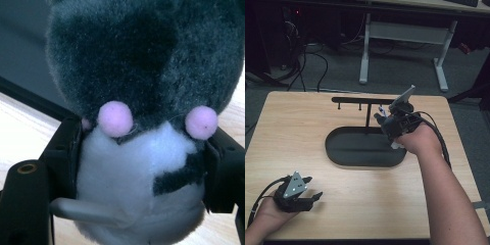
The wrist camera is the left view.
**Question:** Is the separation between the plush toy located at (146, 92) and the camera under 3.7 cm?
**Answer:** no

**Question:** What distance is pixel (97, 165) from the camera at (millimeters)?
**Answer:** 77 mm or so.

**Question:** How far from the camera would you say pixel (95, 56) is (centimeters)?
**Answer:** Pixel (95, 56) sits about 6.8 cm away.

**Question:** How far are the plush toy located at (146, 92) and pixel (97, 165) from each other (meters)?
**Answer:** Best guess: 0.030 m.

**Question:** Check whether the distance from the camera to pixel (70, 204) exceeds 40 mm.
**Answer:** yes

